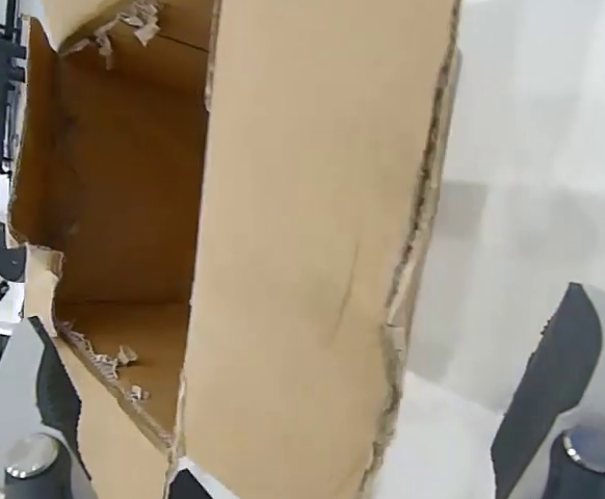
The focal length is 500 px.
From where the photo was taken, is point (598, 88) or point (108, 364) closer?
point (598, 88)

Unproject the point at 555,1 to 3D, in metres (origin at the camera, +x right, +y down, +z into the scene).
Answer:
(0.135, -0.131, 0.269)

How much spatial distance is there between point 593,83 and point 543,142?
0.038m

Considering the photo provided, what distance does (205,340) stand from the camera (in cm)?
21.8

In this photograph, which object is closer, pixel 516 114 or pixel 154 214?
pixel 516 114

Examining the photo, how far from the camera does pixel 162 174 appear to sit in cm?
51.1

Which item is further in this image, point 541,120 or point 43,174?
point 43,174

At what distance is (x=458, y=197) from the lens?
12.36 inches

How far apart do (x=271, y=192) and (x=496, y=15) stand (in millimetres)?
204

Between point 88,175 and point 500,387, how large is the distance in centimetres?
38.8

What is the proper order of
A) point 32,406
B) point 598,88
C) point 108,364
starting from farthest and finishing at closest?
1. point 108,364
2. point 598,88
3. point 32,406

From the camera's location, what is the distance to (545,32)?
0.899ft

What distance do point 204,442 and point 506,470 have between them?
0.534ft

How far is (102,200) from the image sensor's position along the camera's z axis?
0.481 metres

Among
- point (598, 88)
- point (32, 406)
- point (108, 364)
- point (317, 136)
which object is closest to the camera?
point (32, 406)

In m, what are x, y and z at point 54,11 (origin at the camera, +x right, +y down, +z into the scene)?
(-0.199, -0.184, 0.409)

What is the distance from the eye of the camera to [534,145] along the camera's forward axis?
27.7 centimetres

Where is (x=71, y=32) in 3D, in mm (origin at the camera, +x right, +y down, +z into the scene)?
(-175, -157, 385)

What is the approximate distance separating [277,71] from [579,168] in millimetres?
169

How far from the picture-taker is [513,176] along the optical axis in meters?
0.286

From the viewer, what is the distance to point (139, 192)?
50.0 cm

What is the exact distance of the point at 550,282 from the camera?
265 mm

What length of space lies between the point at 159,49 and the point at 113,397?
9.89 inches
